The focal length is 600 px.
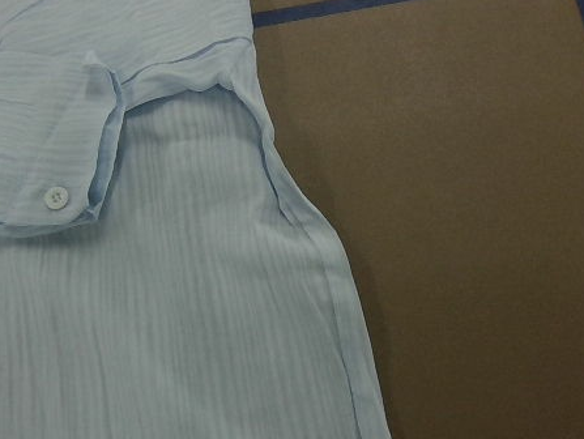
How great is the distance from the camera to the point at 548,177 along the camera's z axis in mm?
308

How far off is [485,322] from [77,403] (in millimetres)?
198

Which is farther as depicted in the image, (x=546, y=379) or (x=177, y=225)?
(x=177, y=225)

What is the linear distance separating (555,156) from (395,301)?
109 millimetres

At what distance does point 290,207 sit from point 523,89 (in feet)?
0.448

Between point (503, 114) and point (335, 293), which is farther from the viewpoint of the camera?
point (503, 114)

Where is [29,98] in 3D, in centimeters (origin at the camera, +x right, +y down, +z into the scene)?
(-15.1, -7.0, 33.8)

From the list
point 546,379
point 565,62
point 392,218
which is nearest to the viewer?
point 546,379

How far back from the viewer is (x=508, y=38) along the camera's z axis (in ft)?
1.098

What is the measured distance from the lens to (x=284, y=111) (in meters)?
0.330

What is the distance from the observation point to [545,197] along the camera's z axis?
305 mm

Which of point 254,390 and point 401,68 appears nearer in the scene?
point 254,390

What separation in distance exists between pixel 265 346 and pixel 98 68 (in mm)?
184

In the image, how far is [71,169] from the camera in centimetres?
31.9

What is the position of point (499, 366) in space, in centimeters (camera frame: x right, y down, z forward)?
(9.4, 6.7, 28.1)

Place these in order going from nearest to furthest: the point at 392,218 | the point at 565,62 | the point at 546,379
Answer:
the point at 546,379 → the point at 392,218 → the point at 565,62

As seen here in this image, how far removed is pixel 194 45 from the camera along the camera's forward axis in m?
0.337

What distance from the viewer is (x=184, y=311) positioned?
0.296 meters

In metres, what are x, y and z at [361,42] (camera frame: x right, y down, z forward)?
(0.038, -0.098, 0.341)

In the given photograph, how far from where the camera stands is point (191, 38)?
1.115ft

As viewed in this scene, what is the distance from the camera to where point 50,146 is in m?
0.326

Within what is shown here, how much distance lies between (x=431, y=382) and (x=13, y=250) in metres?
0.222

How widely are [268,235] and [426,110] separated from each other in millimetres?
108
